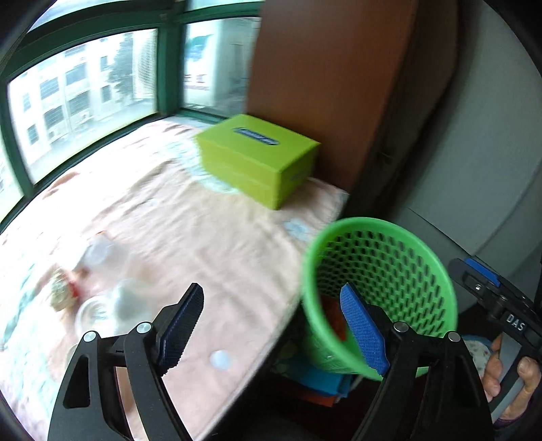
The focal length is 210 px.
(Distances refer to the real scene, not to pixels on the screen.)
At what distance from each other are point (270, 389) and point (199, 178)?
48.0 cm

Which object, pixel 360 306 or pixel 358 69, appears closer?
pixel 360 306

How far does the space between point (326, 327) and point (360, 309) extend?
0.455 ft

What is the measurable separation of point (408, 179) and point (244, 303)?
2.200ft

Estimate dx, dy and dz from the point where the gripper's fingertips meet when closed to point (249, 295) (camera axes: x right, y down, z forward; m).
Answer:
(-0.027, 0.049, 0.133)

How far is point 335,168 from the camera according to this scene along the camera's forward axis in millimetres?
424

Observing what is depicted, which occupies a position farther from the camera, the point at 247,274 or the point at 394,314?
the point at 394,314

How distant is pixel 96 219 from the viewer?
0.995ft

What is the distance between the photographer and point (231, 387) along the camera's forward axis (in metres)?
0.18

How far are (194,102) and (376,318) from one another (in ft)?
3.79

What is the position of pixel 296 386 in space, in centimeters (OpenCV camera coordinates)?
(5.6, 33.6, 35.8)

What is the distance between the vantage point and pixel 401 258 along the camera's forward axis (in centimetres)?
34.3

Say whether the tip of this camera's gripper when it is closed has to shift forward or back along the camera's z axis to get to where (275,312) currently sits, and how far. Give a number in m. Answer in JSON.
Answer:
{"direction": "forward", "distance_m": 0.121}

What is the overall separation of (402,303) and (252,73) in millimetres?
587

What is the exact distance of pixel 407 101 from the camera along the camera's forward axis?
0.45 m

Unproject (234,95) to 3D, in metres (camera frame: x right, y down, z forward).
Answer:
(-0.187, -0.712, 0.921)

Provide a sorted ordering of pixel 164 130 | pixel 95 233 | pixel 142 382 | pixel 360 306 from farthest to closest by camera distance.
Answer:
1. pixel 164 130
2. pixel 95 233
3. pixel 360 306
4. pixel 142 382

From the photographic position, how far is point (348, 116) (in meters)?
0.34

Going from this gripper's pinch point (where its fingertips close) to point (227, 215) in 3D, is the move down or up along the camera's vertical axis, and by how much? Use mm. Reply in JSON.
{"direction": "up", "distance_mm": 61}

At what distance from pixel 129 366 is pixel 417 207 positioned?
2.484 feet

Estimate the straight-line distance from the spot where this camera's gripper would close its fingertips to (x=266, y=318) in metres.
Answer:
0.14

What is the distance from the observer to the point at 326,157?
420mm

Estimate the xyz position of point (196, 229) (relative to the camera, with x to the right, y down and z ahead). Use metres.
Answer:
(-0.119, -0.002, 0.324)

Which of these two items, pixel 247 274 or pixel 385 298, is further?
pixel 385 298

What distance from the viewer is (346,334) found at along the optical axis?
391mm

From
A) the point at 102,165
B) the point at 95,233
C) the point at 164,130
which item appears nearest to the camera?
the point at 95,233

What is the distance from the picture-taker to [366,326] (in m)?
0.08
